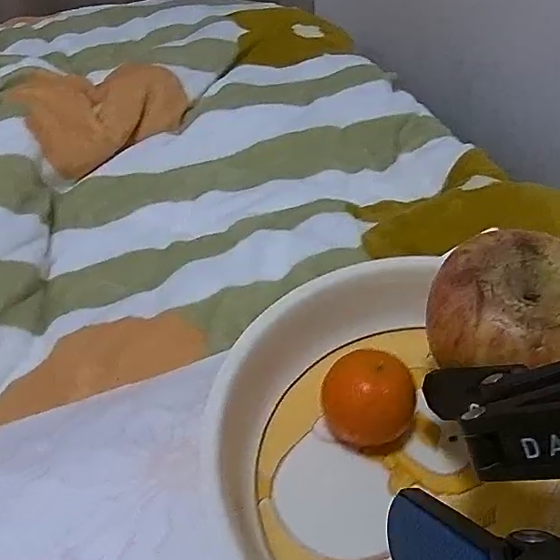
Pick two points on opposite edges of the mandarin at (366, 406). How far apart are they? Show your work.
True span ≈ 3.9 cm
Opposite edges: (363, 452), (372, 348)
Apparent span = √((372 - 363)² + (452 - 348)²) = 104 px
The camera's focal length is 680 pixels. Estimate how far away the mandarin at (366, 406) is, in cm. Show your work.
Depth = focal length × true span / apparent span = 680 × 3.9 / 104 = 25.5 cm
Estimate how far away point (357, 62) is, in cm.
84.9
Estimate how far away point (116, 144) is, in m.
0.753
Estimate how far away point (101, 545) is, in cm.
23.9
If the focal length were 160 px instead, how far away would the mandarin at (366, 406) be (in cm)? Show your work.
Depth = focal length × true span / apparent span = 160 × 3.9 / 104 = 6.0 cm
